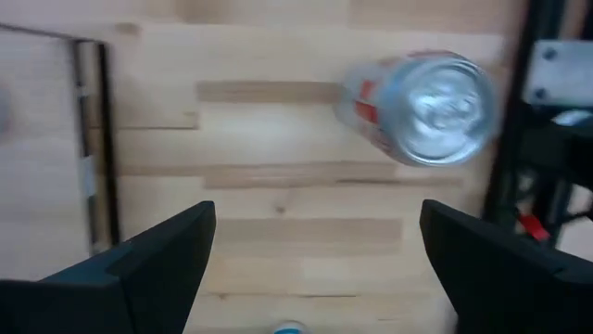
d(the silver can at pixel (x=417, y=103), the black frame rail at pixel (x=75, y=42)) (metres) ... 0.24
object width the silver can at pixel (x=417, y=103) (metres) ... 0.06
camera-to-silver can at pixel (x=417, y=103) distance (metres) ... 0.16
